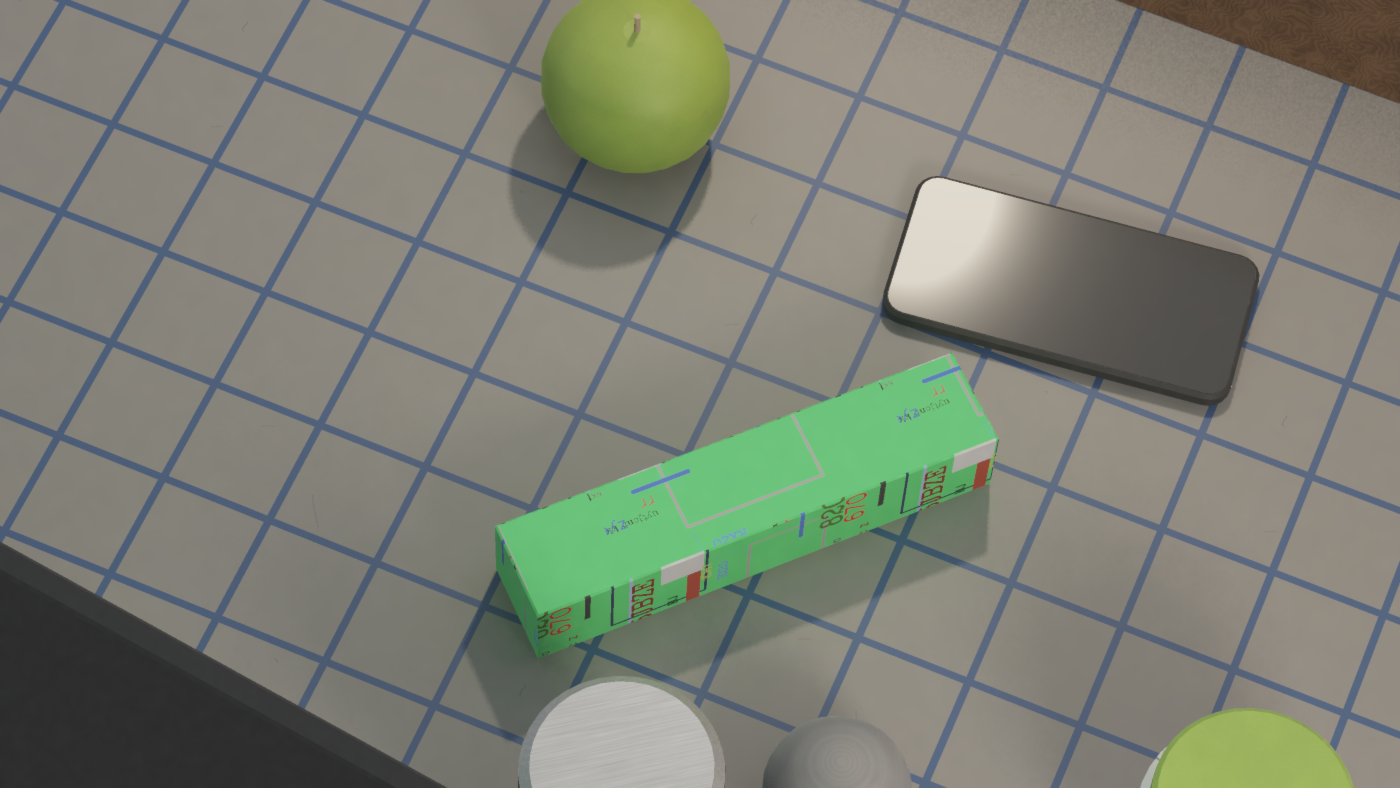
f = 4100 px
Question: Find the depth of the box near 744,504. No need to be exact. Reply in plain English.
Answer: Somewhere near 5ft.

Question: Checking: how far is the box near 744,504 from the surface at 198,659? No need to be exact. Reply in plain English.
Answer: I get 2ft.

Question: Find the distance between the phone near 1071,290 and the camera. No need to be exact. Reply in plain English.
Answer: Roughly 6ft.

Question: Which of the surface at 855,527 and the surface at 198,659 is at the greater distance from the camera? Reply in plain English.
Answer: Farther: the surface at 855,527

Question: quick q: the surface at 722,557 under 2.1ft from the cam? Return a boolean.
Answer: False

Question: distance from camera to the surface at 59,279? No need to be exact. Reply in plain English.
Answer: Estimated at 5ft.

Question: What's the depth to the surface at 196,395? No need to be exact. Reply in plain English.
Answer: 5ft from the camera.

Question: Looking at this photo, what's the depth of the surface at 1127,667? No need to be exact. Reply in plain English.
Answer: Close to 5ft.

